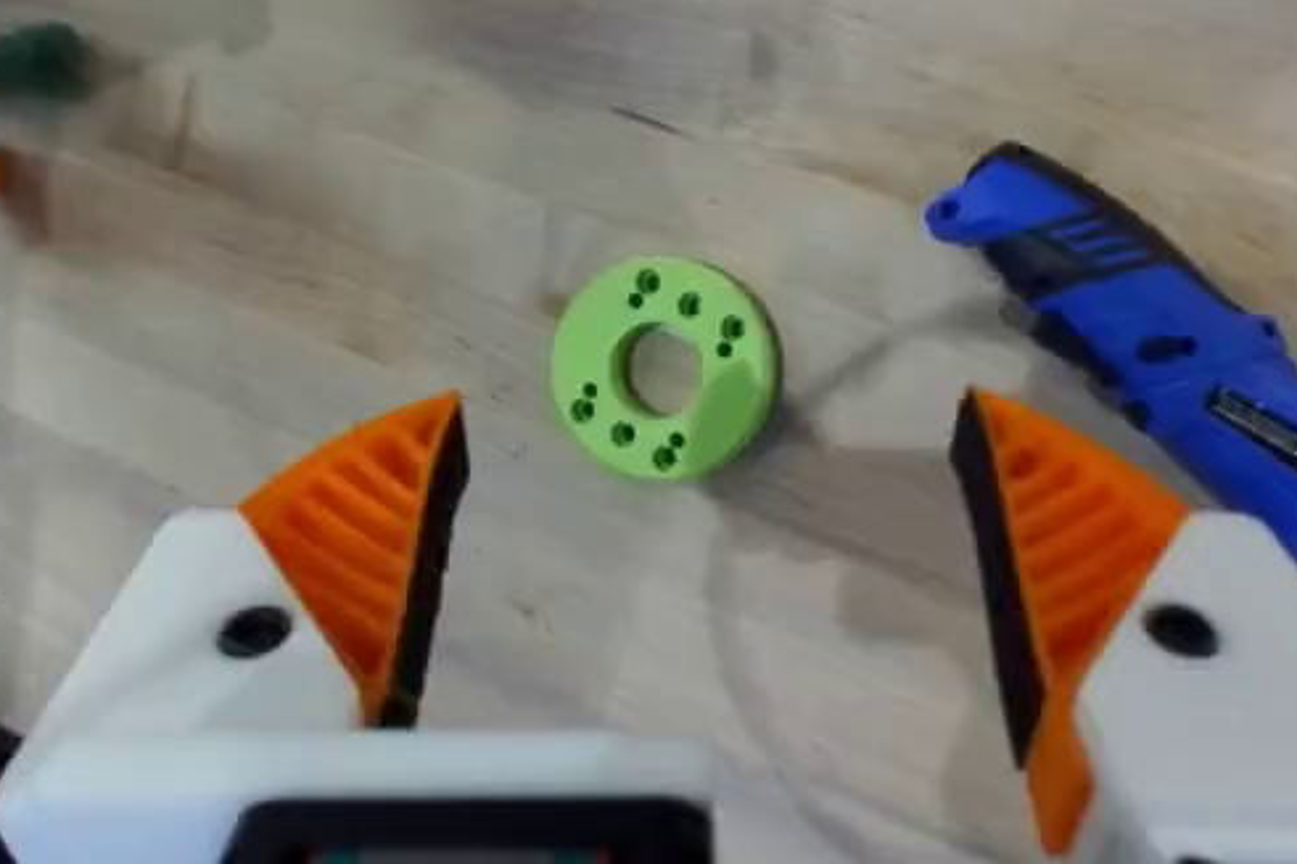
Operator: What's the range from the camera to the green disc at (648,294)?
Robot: Approximately 0.376 meters.
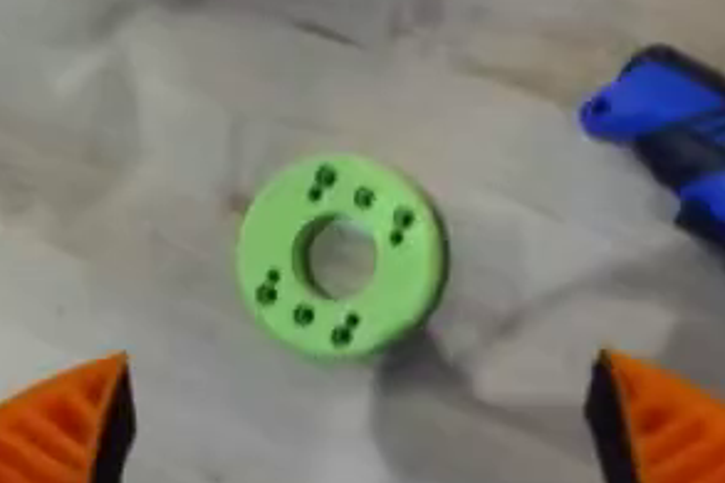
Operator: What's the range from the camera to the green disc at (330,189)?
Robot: Approximately 0.386 meters.
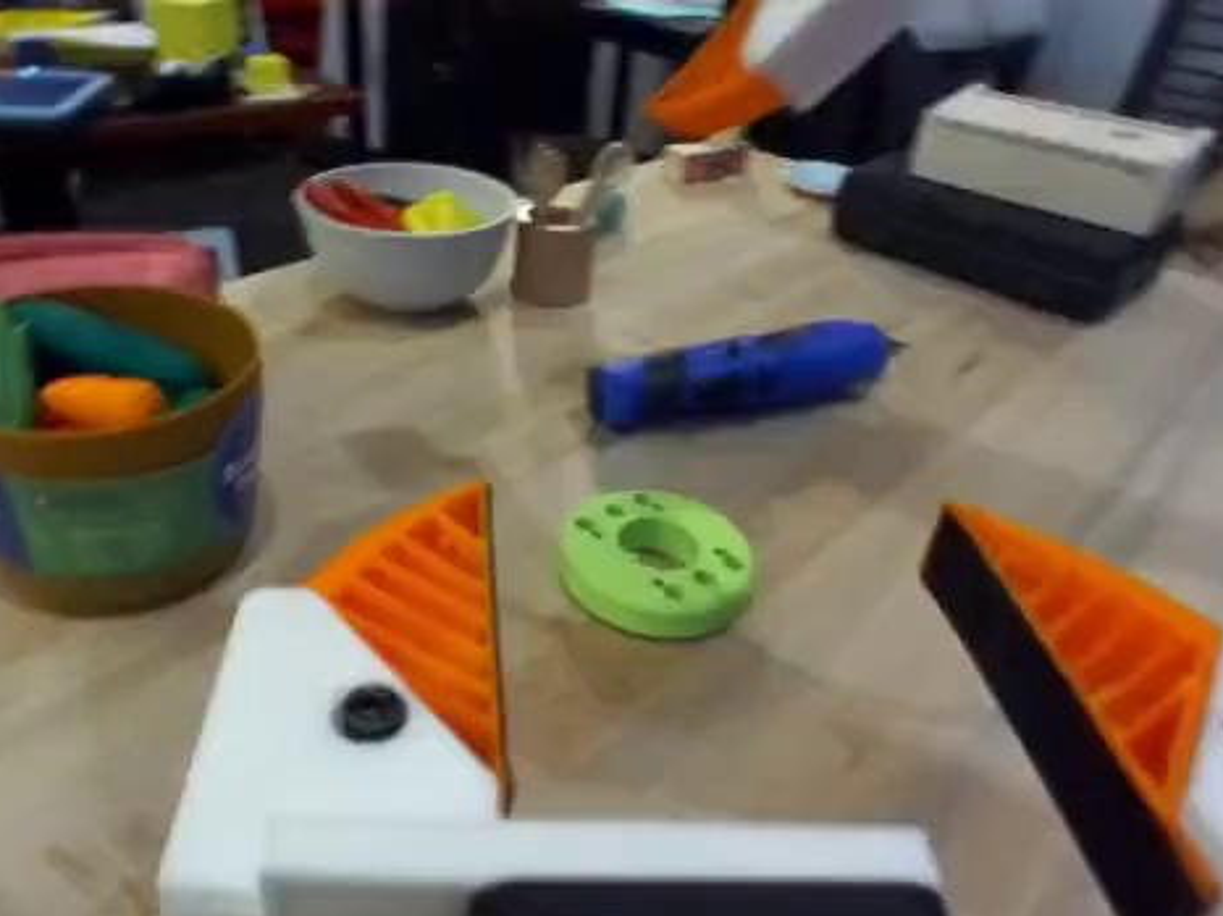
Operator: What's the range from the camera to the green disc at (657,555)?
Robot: Approximately 0.459 meters.
